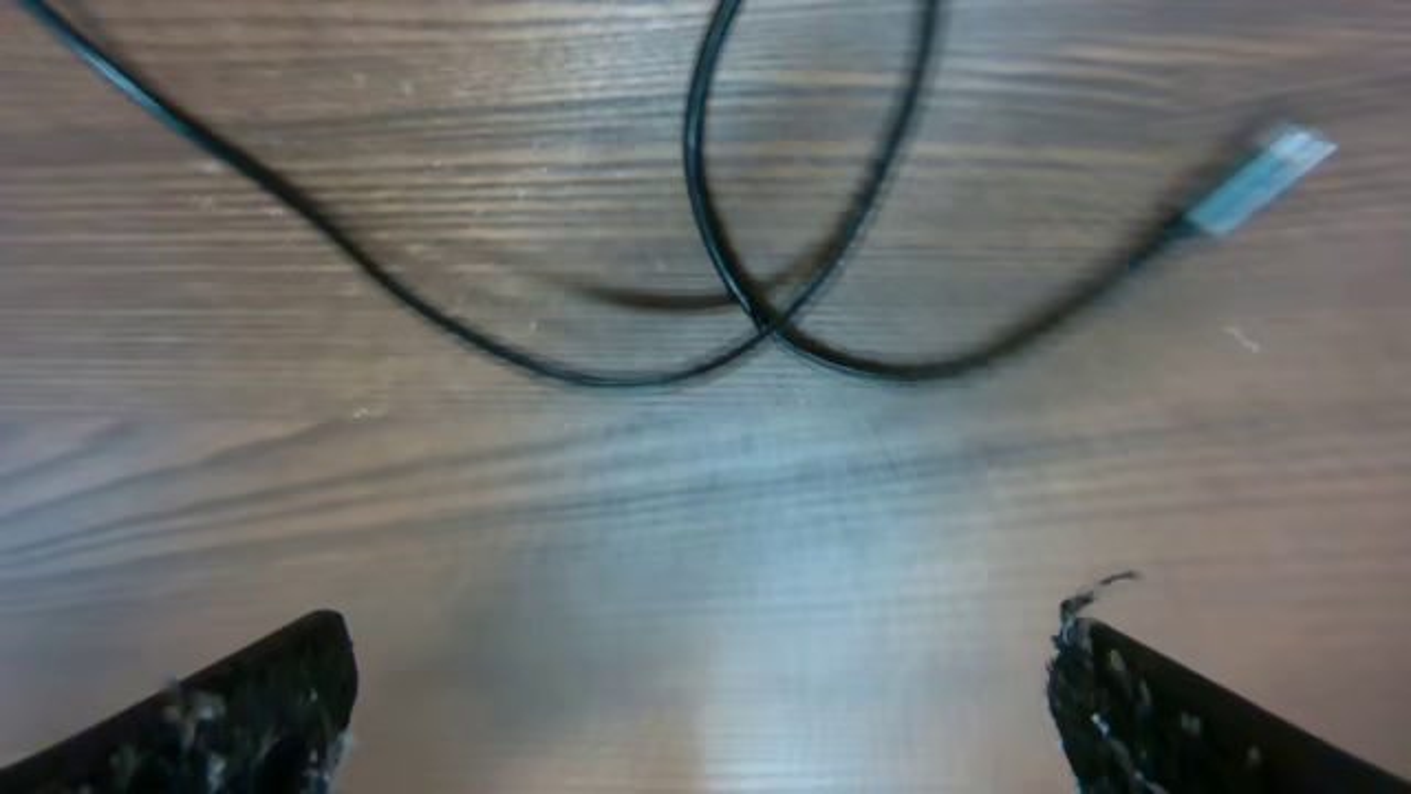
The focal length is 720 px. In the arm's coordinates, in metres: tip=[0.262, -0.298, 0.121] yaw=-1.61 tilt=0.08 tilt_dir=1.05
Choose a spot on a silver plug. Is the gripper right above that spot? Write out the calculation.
Silver plug: pixel (1290, 151)
Going straight down, the gripper lands at: (734, 343)
Gap right in the picture ≈ 0.134 m
Gap up in the picture ≈ 0.056 m
Picture right, in the arm's axes = (cos(yaw), sin(yaw)) = (cos(-1.61), sin(-1.61)) = (-0.039, -0.999)
Picture up, in the arm's axes = (-sin(yaw), cos(yaw)) = (0.999, -0.039)
Move = gap right × picture right + gap up × picture up = 0.134 × (-0.039, -0.999) + 0.056 × (0.999, -0.039) = (0.051, -0.136) m
New position = tip + move = (0.262, -0.298) + (0.051, -0.136) = (0.313, -0.434) m
Length of the move = √(0.051² + (-0.136)²) = 0.145 m
Lined up (within 0.02 m)? 0.145 ≥ 0.02, so no
